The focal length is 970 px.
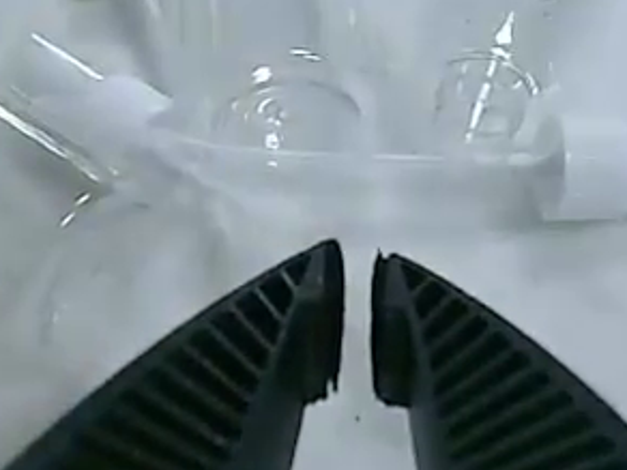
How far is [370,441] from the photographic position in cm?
19.3

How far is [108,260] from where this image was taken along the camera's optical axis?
20.9 centimetres

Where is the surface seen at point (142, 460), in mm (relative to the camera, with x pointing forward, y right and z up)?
(96, -16, -21)

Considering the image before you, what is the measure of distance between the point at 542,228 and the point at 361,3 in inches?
2.98

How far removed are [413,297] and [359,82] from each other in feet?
0.376

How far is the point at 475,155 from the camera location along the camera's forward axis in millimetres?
222

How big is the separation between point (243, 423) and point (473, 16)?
0.543 feet

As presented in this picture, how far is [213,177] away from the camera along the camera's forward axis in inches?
8.58

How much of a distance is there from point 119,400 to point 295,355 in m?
0.025

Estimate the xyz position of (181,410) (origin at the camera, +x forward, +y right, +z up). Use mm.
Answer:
(104, -14, -18)

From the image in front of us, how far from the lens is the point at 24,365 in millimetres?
199

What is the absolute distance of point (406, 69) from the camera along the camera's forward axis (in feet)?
0.767

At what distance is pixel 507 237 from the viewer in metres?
0.213

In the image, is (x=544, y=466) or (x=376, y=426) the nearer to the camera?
(x=544, y=466)

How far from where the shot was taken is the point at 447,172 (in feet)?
0.721

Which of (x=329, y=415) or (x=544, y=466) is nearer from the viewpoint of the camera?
(x=544, y=466)

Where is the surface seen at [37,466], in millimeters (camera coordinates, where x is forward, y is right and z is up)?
(96, -25, -21)

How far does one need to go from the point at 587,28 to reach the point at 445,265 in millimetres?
80

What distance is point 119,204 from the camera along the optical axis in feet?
0.706

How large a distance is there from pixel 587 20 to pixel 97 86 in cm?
12.3

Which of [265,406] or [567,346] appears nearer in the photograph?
[265,406]
